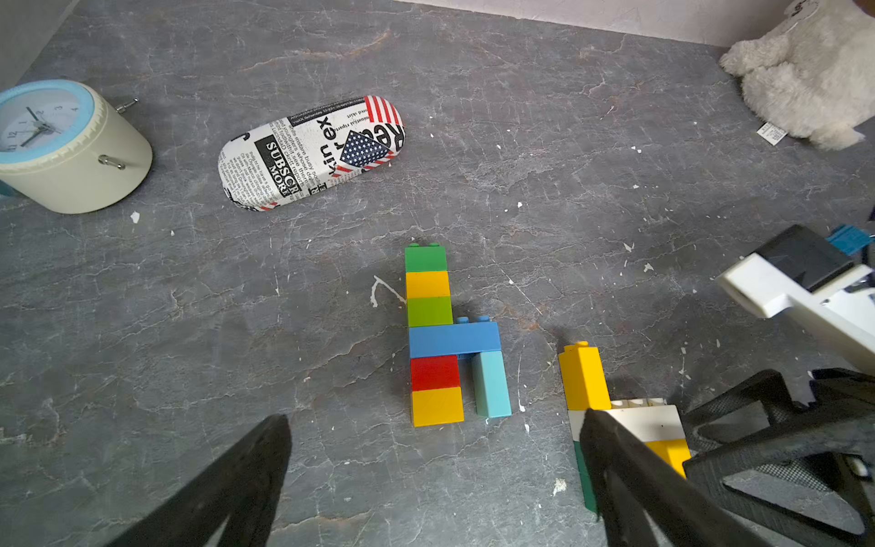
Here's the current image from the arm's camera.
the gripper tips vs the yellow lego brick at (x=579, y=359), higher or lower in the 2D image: lower
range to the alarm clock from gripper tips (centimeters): 30
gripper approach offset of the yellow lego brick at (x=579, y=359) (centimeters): 10
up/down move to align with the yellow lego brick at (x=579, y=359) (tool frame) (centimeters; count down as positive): 7
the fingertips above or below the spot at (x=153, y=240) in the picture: below
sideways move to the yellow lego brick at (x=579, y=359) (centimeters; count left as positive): -10
